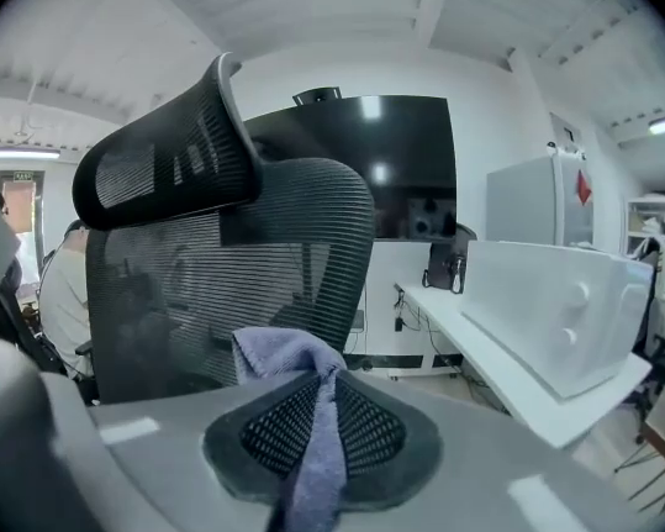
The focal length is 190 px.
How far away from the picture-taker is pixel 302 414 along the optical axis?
81mm

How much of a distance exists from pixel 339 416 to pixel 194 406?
0.258ft

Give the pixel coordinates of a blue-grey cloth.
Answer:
(323, 458)

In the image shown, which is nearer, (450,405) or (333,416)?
(450,405)

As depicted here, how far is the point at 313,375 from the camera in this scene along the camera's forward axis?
3.75 inches

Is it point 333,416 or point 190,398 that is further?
point 333,416

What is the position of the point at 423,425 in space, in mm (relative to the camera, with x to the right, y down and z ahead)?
(31, 54, 47)

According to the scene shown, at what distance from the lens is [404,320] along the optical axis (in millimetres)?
1044

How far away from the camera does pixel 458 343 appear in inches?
14.99

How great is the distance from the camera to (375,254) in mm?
1077

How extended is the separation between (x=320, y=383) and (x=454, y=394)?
115.0cm

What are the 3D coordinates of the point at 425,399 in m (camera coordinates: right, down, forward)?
(0.040, 0.056, 0.064)

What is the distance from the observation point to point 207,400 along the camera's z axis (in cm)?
5.5

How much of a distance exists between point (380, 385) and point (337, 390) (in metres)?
0.029

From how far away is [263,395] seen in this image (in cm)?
6.7

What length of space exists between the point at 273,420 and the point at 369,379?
0.053 m

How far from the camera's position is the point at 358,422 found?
0.073 meters
